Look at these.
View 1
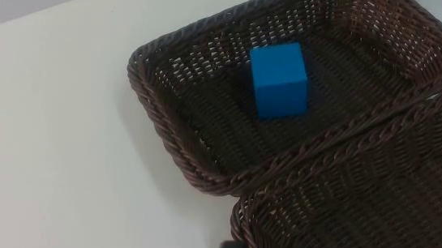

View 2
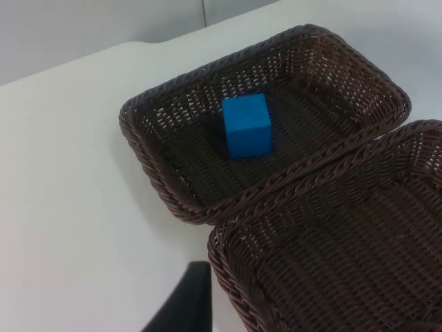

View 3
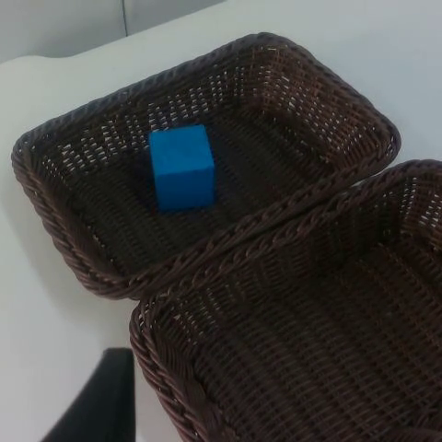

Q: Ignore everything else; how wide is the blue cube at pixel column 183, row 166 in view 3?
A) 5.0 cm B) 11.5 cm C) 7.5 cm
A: A
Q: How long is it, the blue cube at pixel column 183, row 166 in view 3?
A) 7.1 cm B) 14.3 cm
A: A
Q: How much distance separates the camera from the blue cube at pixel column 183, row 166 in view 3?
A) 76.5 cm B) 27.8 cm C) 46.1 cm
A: C
